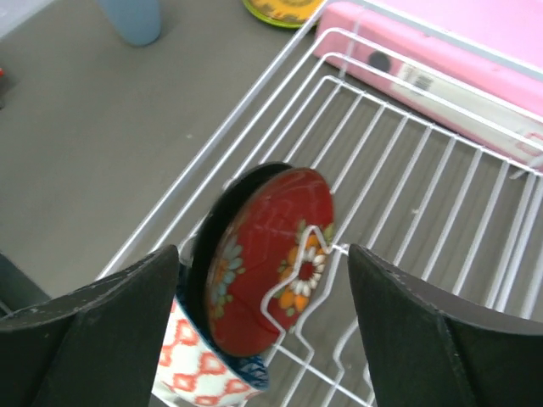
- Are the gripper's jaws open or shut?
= The gripper's jaws are open.
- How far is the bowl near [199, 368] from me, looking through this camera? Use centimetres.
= 19.2
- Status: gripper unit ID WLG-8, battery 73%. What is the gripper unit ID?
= WLG-8
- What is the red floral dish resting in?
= The white wire rack.
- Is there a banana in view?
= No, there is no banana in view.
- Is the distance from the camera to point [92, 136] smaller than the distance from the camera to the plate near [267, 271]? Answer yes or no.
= No
